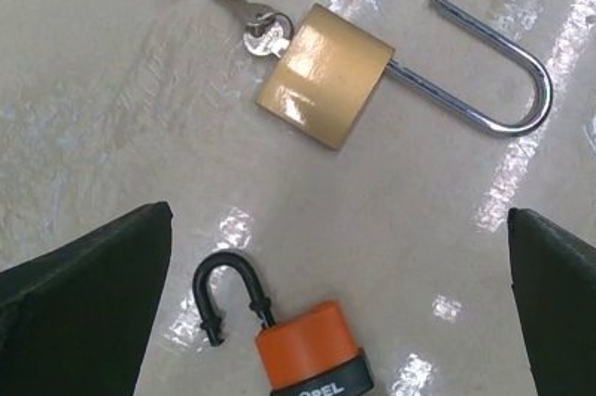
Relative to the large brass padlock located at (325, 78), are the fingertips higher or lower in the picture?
The fingertips are lower in the picture.
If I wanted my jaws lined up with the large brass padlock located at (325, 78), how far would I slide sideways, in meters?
Roughly 0.012 m to the left.
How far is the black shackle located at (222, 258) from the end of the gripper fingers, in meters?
Looks like 0.146 m.
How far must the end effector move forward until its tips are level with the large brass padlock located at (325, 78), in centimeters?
The large brass padlock located at (325, 78) is 11.8 cm ahead.
